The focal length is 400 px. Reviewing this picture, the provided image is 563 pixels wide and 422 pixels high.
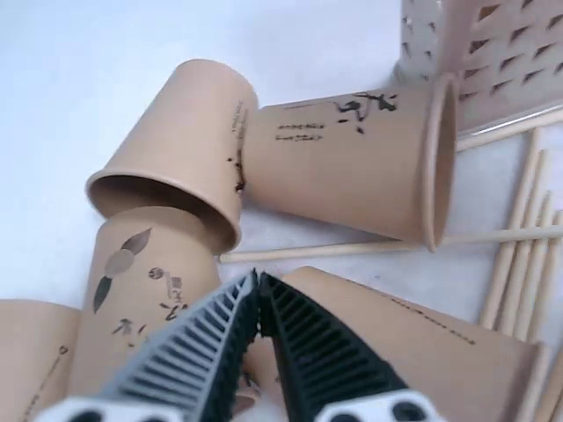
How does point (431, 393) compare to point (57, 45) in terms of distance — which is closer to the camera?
point (431, 393)

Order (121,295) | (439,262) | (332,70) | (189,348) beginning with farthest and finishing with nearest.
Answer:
1. (332,70)
2. (439,262)
3. (121,295)
4. (189,348)

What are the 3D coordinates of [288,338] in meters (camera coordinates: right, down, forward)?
(0.004, 0.034, 0.102)

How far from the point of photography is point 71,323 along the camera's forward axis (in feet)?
0.546

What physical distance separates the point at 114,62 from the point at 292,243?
19.1 cm

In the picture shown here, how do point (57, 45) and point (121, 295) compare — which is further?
point (57, 45)

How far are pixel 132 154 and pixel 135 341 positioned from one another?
73mm

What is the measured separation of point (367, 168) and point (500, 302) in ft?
0.281

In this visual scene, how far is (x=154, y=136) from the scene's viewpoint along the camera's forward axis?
16.7 centimetres

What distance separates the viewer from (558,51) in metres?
0.165

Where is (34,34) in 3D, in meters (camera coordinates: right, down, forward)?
(-0.190, -0.137, 0.320)

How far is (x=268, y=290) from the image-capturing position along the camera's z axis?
0.122 metres

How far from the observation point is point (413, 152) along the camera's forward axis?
13.8 centimetres

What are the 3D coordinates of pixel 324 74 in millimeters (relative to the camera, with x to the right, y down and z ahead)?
(31, -79, 240)

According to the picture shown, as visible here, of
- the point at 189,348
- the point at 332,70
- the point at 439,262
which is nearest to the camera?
the point at 189,348

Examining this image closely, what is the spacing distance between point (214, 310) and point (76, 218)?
0.517ft

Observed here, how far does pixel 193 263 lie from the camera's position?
156 mm

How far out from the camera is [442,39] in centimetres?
15.4

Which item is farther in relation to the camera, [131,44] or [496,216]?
[131,44]

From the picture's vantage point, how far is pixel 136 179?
0.633ft

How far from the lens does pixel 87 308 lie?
0.480ft

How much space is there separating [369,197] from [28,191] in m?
0.211

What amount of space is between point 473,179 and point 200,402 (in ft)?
0.546
